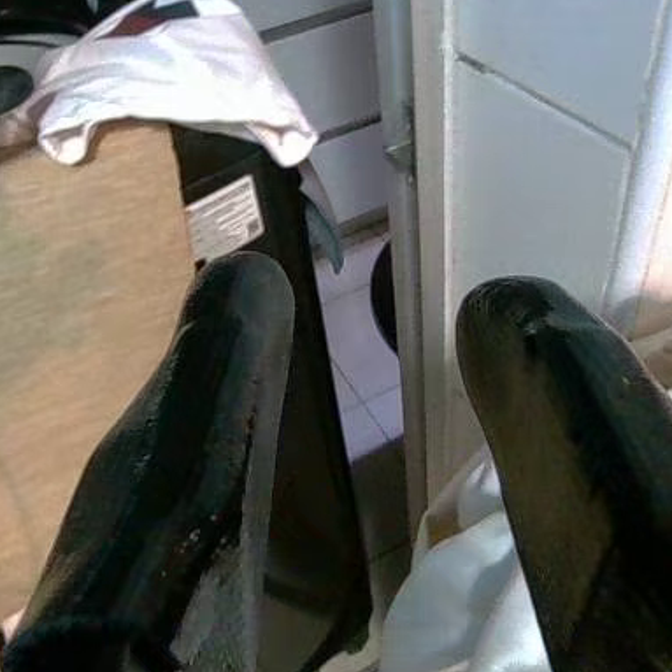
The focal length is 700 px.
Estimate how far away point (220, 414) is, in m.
0.065
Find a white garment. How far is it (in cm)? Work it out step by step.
Location: (195, 69)
Edge pixels: (36, 74), (278, 76)
Apparent size = sqrt((278 - 36)**2 + (76 - 74)**2) = 242 px
Actual size ~ 13.3 cm
Distance = focal length * actual size / apparent size = 700 * 13.3 / 242 = 38.5 cm
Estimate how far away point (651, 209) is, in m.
0.271
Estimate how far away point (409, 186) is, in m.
0.408
